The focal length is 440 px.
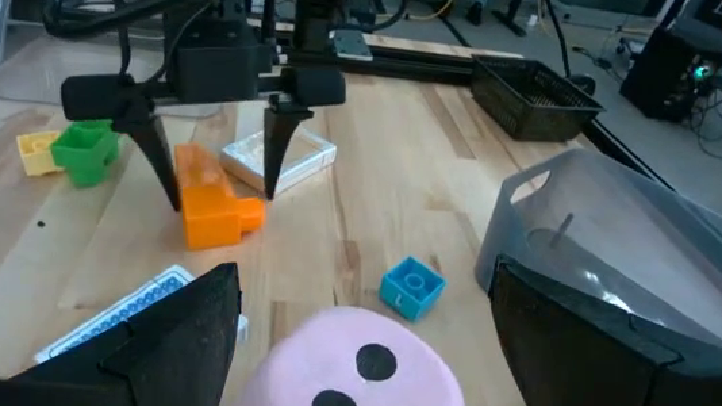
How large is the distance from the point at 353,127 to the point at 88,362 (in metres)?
0.458

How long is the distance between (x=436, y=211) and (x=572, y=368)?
0.332m

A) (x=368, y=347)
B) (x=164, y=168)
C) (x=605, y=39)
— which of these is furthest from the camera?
(x=605, y=39)

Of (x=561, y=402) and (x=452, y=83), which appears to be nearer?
(x=561, y=402)

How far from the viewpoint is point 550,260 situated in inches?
15.50

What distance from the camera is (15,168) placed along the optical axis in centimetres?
34.3

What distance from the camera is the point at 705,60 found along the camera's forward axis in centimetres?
282.0

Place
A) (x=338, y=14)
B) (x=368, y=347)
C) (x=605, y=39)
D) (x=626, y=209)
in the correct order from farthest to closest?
(x=605, y=39), (x=338, y=14), (x=626, y=209), (x=368, y=347)

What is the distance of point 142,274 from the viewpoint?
0.288m

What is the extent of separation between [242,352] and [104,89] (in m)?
0.187

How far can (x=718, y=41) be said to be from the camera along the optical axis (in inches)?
113.46

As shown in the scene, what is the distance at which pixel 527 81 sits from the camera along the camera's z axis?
643 millimetres

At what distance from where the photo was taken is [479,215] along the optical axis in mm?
416

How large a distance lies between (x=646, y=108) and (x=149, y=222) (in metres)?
3.490

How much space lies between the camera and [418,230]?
1.250 ft

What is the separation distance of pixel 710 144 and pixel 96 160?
3.477 meters

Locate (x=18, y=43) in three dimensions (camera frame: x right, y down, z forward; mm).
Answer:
(-343, -159, 416)

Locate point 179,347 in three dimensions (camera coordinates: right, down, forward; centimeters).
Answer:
(-3.0, 2.4, 7.0)

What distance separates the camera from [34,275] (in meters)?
0.269

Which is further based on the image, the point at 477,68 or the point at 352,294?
the point at 477,68

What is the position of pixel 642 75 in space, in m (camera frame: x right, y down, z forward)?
(1.917, -0.871, 3.122)

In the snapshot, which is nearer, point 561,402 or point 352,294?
point 561,402

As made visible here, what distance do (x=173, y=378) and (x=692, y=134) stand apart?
11.814 ft
